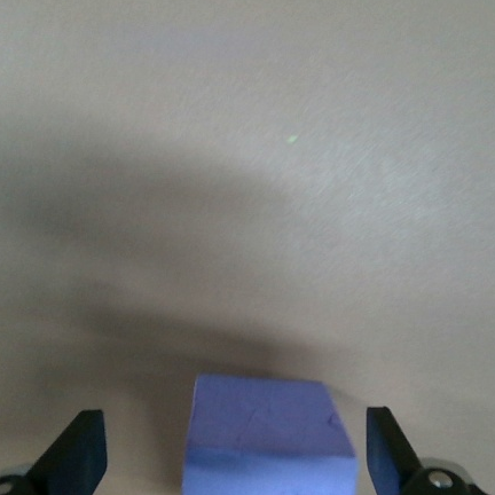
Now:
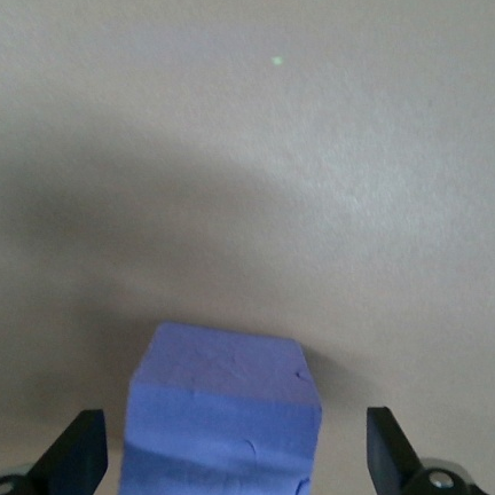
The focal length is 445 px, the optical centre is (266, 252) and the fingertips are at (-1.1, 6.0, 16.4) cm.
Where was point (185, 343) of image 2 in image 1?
[223, 397]
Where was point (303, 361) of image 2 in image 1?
[332, 406]
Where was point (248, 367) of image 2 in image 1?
[284, 418]
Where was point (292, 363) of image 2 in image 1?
[324, 410]
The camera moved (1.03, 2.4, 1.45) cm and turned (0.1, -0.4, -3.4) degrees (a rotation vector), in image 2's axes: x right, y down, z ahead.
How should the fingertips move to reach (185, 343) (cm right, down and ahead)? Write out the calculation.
In image 1: (223, 397)
Lens distortion: small
Without the rotation = (223, 397) rotated by (-0.1, 0.4, 3.4) degrees = (218, 395)
Shift in y = 395 - 343 = 52 px
Pixels from centre = 395 - 252 = 143 px
Depth = (focal length · move down - pixels from centre · move ahead) / shift = (445 · 2.4 - 143 · 1.45) / 52 = (1068 - 207.35) / 52 = 860.65 / 52 = 16.6 cm
Right of the camera = (x - centre x) · depth / focal length = (185 - 266) · 16.6 / 445 = -3.0 cm
Down from the camera = (y - centre y) · depth / focal length = (343 - 252) · 16.6 / 445 = 3.4 cm
Offset = (right, down, depth) - fingertips = (-3.0, 3.4, 16.6) - (-1.1, 6.0, 16.4) = (-1.9, -2.6, 0.2) cm
Is that point where the fingertips would close? no
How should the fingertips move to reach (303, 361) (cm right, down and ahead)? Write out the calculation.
In image 1: (332, 406)
Lens distortion: small
Without the rotation = (332, 406) rotated by (-0.1, 0.4, 3.4) degrees = (326, 411)
Shift in y = 411 - 361 = 50 px
Pixels from centre = 411 - 252 = 159 px
Depth = (focal length · move down - pixels from centre · move ahead) / shift = (445 · 2.4 - 159 · 1.45) / 50 = (1068 - 230.55) / 50 = 837.45 / 50 = 16.7 cm
Right of the camera = (x - centre x) · depth / focal length = (303 - 266) · 16.7 / 445 = 1.4 cm
Down from the camera = (y - centre y) · depth / focal length = (361 - 252) · 16.7 / 445 = 4.1 cm
Offset = (right, down, depth) - fingertips = (1.4, 4.1, 16.7) - (-1.1, 6.0, 16.4) = (2.5, -1.9, 0.3) cm
Is that point where the fingertips would close? maybe
